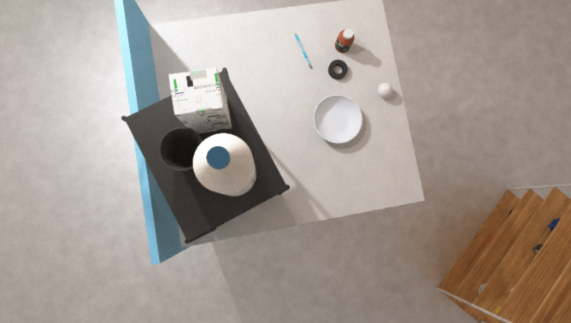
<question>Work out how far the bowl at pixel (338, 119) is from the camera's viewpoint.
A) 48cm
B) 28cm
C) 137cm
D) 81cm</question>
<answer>C)</answer>
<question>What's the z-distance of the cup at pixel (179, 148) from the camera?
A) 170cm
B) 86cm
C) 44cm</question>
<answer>B)</answer>
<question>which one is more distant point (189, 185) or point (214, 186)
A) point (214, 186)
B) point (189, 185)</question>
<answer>B)</answer>
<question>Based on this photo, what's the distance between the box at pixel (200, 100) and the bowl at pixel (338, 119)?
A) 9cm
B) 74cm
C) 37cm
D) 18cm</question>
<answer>B)</answer>
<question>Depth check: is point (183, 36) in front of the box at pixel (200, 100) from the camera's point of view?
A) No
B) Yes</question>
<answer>A)</answer>
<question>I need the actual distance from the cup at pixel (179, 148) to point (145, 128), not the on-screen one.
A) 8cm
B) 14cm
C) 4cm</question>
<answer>A)</answer>
